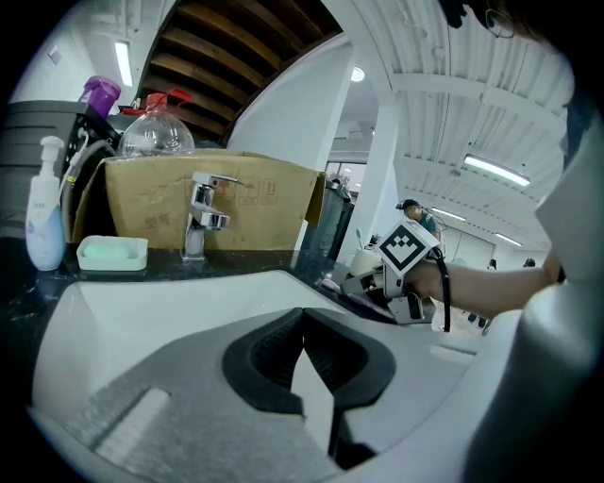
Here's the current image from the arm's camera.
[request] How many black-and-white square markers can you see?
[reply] There is one black-and-white square marker.
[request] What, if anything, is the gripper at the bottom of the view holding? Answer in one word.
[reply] Nothing
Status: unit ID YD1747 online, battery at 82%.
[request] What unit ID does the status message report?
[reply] YD1747
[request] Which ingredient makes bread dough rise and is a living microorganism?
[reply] yeast
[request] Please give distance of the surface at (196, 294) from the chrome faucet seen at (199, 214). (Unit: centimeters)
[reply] 12cm.
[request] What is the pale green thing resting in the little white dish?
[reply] a bar of soap
